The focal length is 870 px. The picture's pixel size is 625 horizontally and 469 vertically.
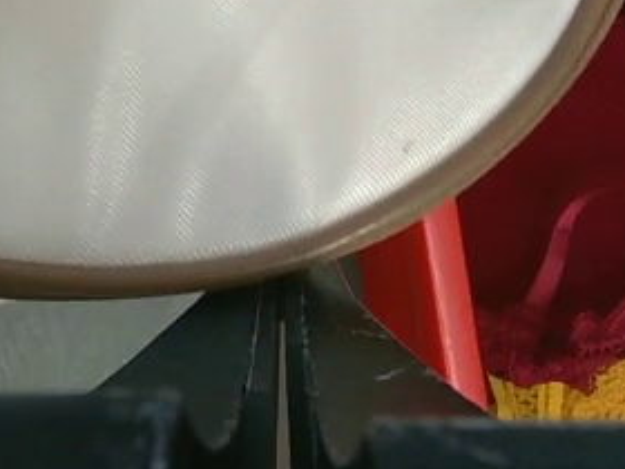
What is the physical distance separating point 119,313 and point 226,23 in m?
0.199

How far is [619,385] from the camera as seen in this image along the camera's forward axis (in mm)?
323

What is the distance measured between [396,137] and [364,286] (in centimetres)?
22.1

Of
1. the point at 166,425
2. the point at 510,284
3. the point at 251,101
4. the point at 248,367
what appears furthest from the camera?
the point at 510,284

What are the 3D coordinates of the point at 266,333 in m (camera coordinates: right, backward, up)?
(-0.005, -0.099, -0.011)

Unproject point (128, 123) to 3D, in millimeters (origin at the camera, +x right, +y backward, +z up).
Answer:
(-23, -106, 14)

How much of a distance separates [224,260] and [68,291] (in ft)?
0.061

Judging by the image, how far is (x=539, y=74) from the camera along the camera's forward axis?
0.392ft

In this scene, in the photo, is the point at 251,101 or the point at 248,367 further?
the point at 251,101

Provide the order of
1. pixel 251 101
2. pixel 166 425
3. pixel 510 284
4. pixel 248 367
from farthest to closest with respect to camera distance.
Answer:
1. pixel 510 284
2. pixel 251 101
3. pixel 248 367
4. pixel 166 425

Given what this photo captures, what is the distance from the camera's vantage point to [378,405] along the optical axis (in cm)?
7.8

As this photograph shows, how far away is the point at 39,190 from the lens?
10.1 centimetres

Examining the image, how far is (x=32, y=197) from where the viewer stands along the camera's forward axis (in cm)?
10.1

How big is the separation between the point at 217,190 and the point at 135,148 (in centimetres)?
1.1

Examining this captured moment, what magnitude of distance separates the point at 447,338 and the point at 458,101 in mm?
151

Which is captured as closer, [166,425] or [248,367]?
[166,425]

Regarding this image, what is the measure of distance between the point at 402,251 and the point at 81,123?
0.181m

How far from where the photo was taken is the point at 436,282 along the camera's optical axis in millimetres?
255

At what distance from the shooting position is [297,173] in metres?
0.110

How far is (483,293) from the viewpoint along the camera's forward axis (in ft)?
0.943

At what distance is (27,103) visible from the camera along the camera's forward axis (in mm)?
103

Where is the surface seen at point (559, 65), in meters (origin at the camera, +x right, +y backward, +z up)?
(0.034, -0.120, 0.023)
